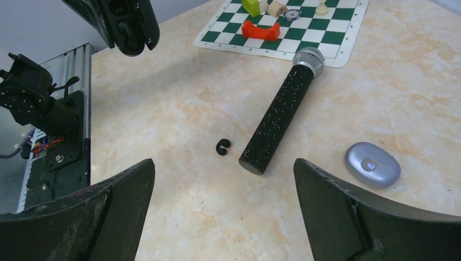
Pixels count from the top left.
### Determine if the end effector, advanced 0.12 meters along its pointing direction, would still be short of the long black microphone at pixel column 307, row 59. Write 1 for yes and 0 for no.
1

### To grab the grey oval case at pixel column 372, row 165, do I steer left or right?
Right.

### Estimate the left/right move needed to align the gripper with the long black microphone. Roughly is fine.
Right 0.13 meters.

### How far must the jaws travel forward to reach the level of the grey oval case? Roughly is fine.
0.07 meters.

